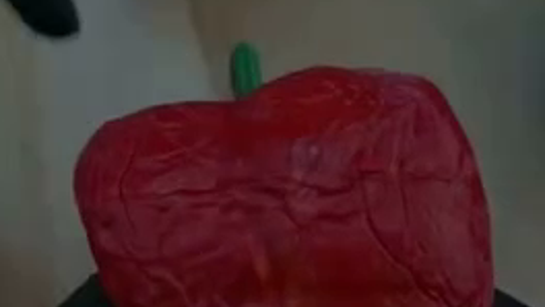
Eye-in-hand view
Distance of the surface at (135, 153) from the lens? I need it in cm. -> 8.8cm.
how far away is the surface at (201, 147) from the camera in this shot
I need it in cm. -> 8.8cm.
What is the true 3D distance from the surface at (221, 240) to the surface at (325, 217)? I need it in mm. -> 13mm.
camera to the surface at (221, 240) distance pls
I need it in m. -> 0.082m.
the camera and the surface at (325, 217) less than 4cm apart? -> Nope.
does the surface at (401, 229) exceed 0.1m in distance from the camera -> Nope.
